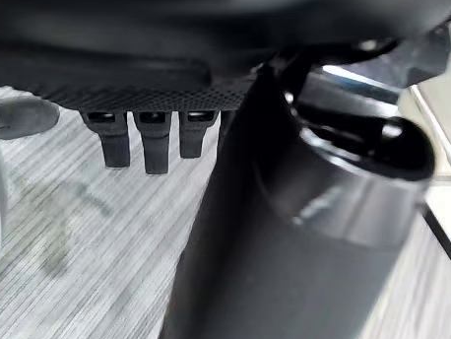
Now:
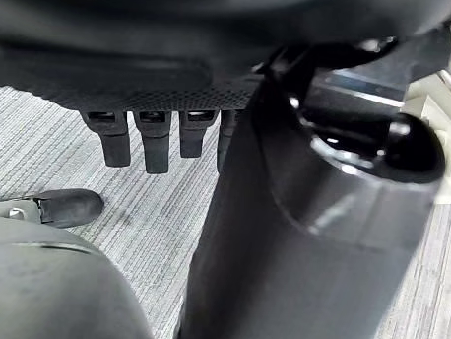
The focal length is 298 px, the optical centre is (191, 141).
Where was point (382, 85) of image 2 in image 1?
moved
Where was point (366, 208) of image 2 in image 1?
moved
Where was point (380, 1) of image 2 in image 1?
on the gripper
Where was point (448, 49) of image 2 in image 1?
on the gripper
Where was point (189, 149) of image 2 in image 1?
on the gripper
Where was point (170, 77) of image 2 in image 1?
on the gripper
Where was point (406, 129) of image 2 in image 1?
on the gripper
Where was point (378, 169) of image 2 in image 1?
on the gripper
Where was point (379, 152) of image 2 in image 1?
on the gripper
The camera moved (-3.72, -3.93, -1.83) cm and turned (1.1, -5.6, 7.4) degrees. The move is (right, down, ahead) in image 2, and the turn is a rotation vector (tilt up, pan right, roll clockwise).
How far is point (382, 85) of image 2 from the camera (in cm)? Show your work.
In image 1: it moved, so can't triangulate
Estimated depth ≈ 5.4 cm
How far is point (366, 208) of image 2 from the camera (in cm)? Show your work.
In image 1: it moved, so can't triangulate
Estimated depth ≈ 4.8 cm
